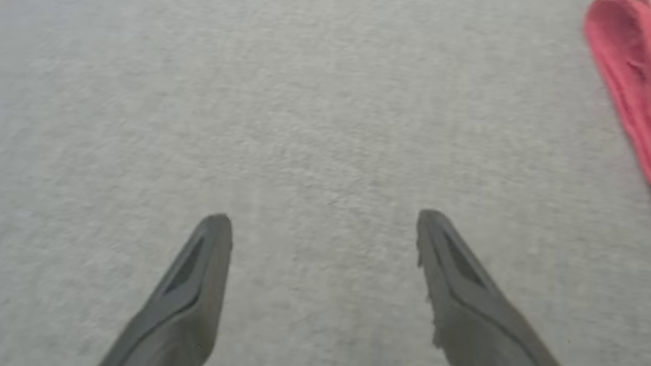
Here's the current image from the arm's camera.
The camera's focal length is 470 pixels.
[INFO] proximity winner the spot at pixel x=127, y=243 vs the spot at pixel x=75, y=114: the spot at pixel x=127, y=243
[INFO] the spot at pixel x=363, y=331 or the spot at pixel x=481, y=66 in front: the spot at pixel x=363, y=331
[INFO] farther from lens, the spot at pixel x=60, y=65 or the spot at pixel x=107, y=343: the spot at pixel x=60, y=65
